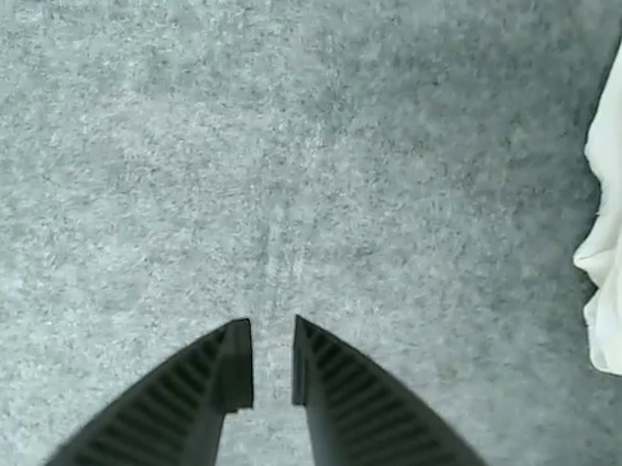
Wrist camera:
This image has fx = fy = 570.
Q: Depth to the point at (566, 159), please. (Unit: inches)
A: Around 9.3 in.
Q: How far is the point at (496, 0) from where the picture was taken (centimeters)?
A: Around 22.9 cm.
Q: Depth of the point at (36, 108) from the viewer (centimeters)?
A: Around 23.8 cm.
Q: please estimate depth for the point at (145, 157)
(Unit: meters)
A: Around 0.241 m.
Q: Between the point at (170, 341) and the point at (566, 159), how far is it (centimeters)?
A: Around 18.3 cm.
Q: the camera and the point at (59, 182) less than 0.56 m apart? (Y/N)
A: Y.
